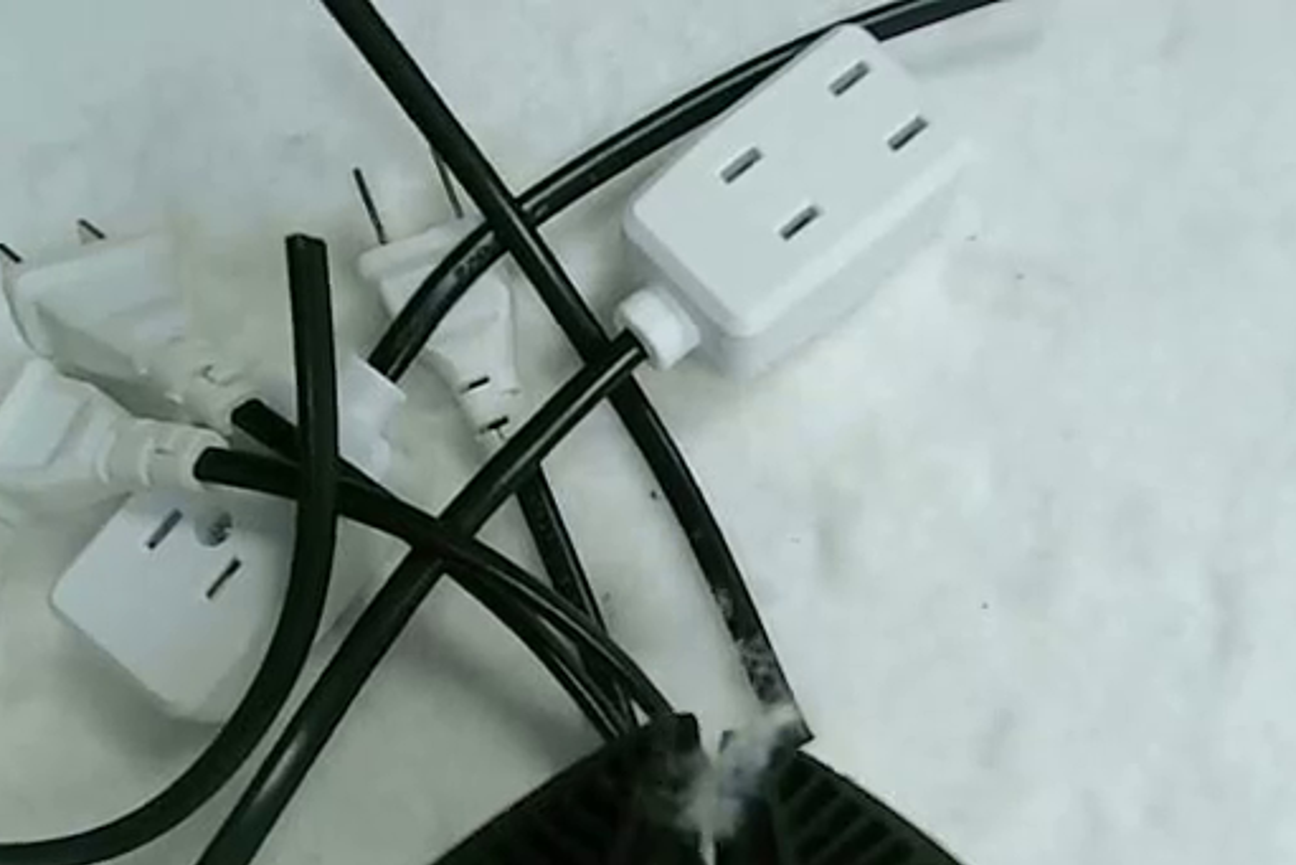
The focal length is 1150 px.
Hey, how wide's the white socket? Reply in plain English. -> 4.6 cm
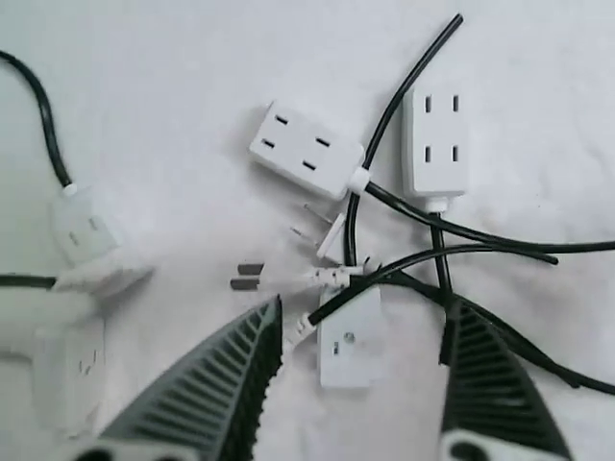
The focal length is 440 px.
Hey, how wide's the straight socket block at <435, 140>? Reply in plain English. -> 2.7 cm
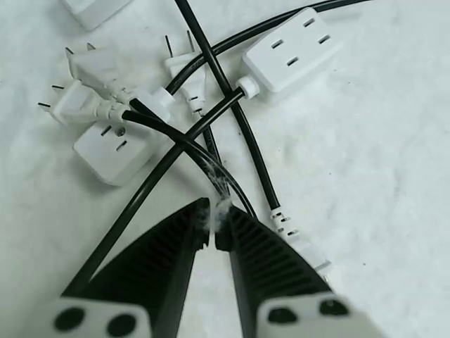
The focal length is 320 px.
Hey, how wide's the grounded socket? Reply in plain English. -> 3.3 cm
